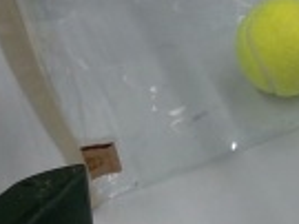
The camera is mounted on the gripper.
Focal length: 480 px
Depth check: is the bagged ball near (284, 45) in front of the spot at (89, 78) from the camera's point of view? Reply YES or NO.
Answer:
YES
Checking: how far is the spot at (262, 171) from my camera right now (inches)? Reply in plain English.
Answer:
Roughly 12.0 inches.
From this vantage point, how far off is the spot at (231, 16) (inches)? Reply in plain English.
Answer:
It's roughly 15.3 inches from the lens.
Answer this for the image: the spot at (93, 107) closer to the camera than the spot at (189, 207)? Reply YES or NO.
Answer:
NO
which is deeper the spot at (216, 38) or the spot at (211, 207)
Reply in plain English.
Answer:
The spot at (216, 38) is the more distant one.
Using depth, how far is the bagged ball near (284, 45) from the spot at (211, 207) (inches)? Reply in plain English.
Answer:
Approximately 4.3 inches.
